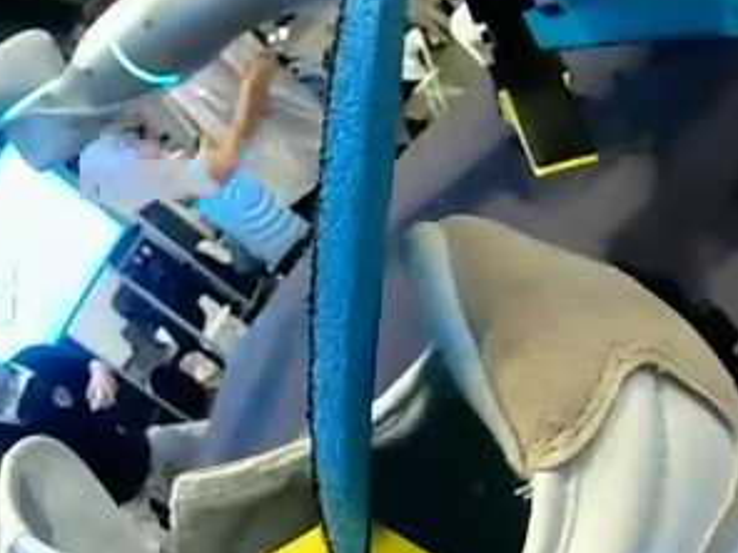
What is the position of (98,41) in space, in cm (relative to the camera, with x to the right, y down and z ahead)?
(-25.0, -22.9, 41.3)

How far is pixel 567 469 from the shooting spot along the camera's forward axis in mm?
82

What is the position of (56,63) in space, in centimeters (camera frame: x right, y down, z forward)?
(-34.1, -24.7, 47.5)

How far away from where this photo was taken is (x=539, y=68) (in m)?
0.16

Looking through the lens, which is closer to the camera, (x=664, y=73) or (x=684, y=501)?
(x=684, y=501)

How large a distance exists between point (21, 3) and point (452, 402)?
22.096 feet

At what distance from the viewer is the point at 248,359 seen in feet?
2.46

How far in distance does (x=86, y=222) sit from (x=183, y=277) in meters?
2.67

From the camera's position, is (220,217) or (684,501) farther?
(220,217)

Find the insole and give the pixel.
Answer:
(347, 168)

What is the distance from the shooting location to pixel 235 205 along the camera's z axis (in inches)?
131.34

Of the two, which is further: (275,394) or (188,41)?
(275,394)

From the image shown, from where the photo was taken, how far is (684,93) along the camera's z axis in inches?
10.62

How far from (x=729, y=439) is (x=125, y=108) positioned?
530mm

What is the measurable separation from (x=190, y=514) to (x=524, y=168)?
352 mm

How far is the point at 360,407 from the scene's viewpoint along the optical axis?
0.08 metres

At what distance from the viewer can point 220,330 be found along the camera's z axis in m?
3.90

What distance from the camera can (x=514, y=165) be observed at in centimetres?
41.2
